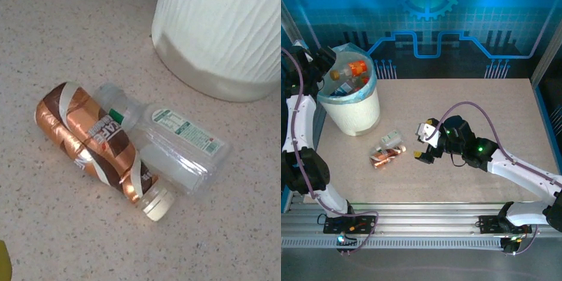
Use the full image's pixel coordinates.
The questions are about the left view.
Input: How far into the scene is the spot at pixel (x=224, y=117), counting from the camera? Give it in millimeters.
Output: That's 450 mm.
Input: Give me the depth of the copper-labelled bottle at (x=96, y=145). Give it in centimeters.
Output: That's 32.4 cm.
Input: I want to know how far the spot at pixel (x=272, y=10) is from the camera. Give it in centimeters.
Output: Close to 32.5 cm.
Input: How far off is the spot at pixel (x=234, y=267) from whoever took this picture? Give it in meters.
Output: About 0.344 m.
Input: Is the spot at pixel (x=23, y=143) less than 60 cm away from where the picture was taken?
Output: Yep
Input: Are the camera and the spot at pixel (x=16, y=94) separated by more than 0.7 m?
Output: Nope
